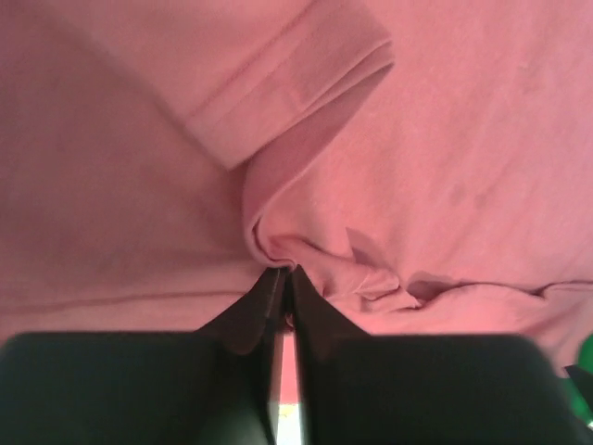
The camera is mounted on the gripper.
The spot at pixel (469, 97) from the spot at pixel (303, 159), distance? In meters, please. roughly 0.091 meters
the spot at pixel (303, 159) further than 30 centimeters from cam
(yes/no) No.
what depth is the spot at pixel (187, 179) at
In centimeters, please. Its depth is about 12.9 centimeters.
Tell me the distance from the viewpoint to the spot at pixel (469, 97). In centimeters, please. Maybe 16.4 centimeters.
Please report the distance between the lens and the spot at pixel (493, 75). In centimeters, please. Looks like 16.3 centimeters.
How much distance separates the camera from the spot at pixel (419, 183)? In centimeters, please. Depth: 17.7 centimeters.
